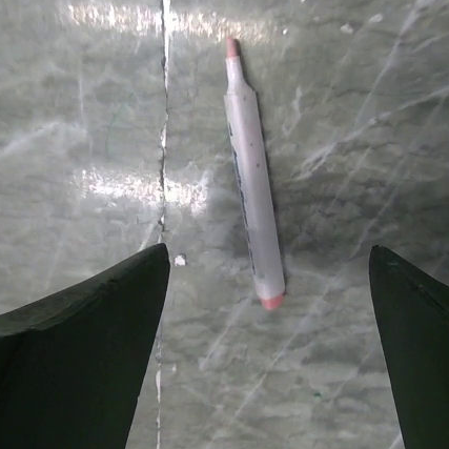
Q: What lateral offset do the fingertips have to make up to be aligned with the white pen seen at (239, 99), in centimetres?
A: 1.1 centimetres to the left
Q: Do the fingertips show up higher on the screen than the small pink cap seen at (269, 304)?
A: yes
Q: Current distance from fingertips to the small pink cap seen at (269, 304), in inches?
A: 1.8 inches
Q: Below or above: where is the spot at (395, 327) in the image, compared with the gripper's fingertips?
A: below
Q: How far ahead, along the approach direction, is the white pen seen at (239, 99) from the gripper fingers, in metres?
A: 0.050 metres
